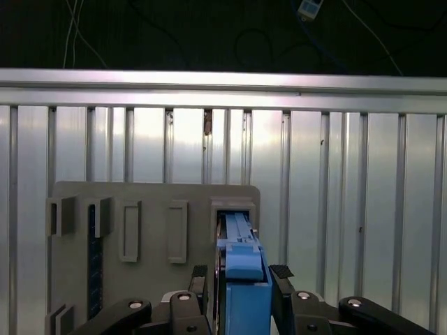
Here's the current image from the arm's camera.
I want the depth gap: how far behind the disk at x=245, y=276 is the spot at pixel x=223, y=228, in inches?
3.3
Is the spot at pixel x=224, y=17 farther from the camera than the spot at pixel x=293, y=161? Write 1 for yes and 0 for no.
1
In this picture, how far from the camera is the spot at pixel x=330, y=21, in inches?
42.9
